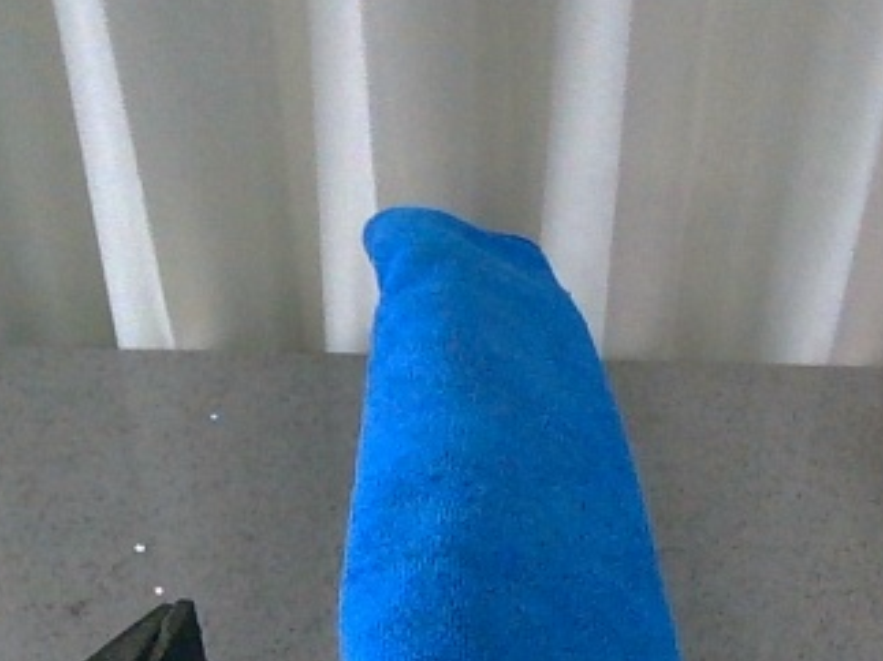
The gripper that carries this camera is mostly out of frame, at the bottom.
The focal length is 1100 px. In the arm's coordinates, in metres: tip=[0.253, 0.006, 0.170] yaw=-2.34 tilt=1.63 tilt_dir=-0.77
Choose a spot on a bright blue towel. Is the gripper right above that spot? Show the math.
Bright blue towel: pixel (509, 637)
Spot straight below the gripper: below the image
Error right in the image ≈ -0.010 m
Error up in the image ≈ 0.157 m
Image right, in the arm's axes = (cos(yaw), sin(yaw)) = (cos(-2.34), sin(-2.34)) = (-0.696, -0.718)
Image up, in the arm's axes = (-sin(yaw), cos(yaw)) = (0.718, -0.696)
Move = error right · image right + error up · image up = -0.010 · (-0.696, -0.718) + 0.157 · (0.718, -0.696) = (0.120, -0.102) m
Goal = tip + move = (0.253, 0.006) + (0.120, -0.102) = (0.373, -0.096) m
Distance to move = √(0.120² + (-0.102)²) = 0.157 m
Lined up (within 0.02 m)? 0.157 ≥ 0.02, so no
